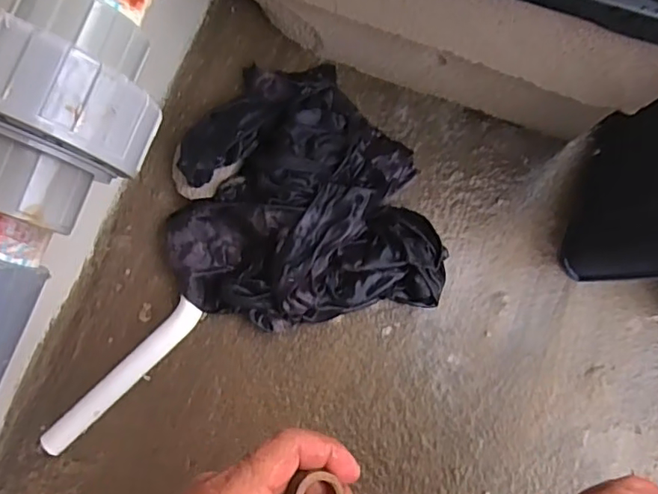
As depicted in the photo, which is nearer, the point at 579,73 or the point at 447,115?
the point at 579,73

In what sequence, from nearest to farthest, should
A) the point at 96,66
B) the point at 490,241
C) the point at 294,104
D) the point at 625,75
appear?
the point at 96,66
the point at 625,75
the point at 294,104
the point at 490,241

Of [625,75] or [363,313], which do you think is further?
[363,313]

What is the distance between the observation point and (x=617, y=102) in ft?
1.177

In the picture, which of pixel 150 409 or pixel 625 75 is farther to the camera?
pixel 150 409

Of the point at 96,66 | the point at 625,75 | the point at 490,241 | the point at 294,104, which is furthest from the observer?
the point at 490,241

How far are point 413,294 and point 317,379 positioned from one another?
0.103 metres

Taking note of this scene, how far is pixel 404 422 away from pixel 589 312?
0.173m

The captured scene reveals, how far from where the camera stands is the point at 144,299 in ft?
1.523

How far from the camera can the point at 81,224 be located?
430 mm

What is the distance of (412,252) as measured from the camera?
0.436m

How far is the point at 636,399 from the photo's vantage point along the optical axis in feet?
1.506

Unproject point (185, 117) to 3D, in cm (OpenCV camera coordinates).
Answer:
(-12.3, -11.1, 47.6)

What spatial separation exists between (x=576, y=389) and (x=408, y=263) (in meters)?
0.170

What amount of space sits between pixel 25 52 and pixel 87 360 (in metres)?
0.361

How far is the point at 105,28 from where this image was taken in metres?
0.174

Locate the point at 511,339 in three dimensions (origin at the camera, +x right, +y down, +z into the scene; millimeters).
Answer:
(146, 74, 459)

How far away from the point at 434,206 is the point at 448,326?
9.9 centimetres

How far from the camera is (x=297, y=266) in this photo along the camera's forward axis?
43.0 centimetres

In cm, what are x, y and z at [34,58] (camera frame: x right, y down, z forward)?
(-8.3, -5.3, 15.3)

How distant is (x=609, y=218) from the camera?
0.424 m

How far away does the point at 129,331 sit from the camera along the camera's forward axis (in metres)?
0.463

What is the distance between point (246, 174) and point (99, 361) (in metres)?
0.199
